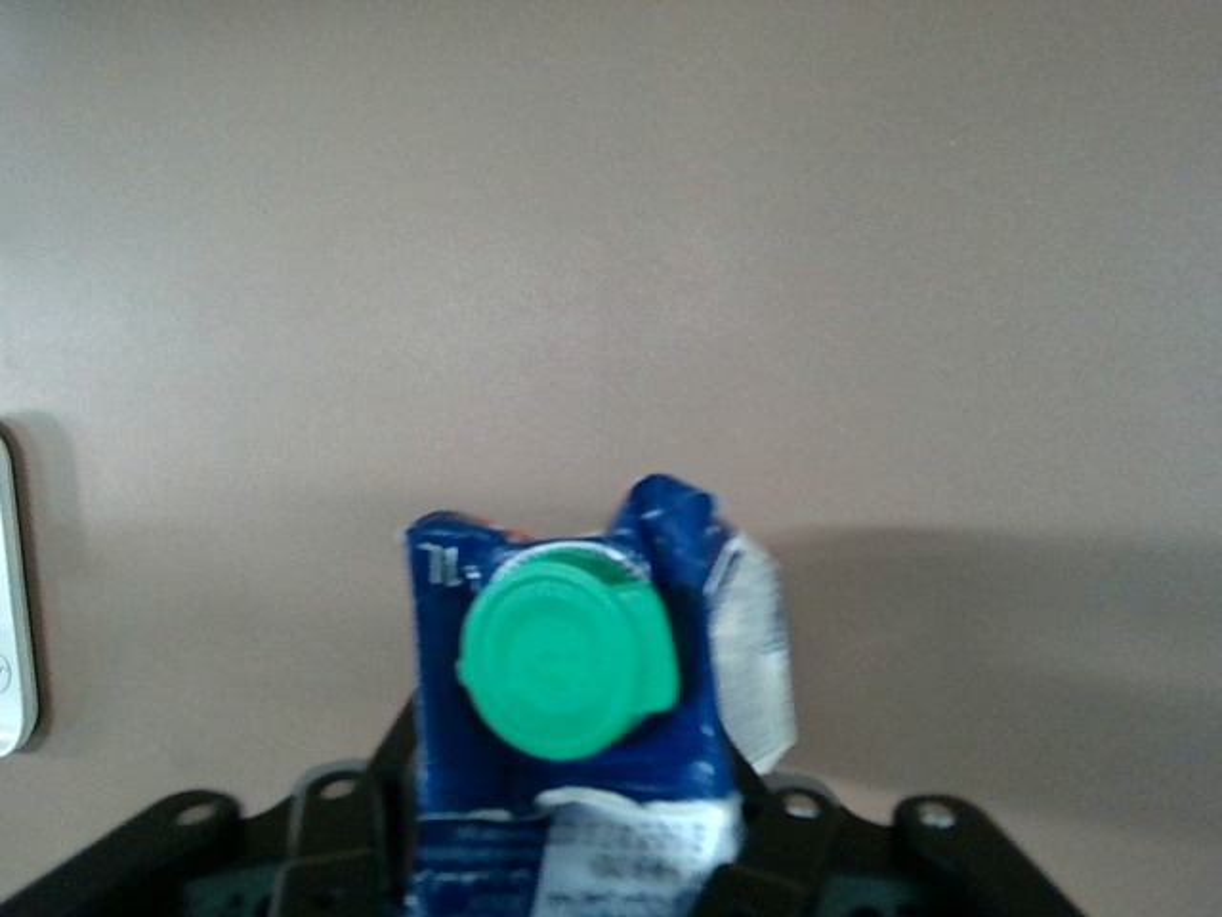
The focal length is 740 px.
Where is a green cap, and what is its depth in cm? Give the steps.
Position in the image: (566, 654)
Edges: (476, 705), (659, 598)
Apparent size = sqrt((659 - 476)^2 + (705 - 598)^2) = 212 px
Real size ≈ 3.1 cm
Distance = focal length * real size / apparent size = 740 * 3.1 / 212 = 10.8 cm
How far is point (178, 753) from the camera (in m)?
0.428
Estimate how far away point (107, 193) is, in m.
0.418
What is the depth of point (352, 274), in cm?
36.1
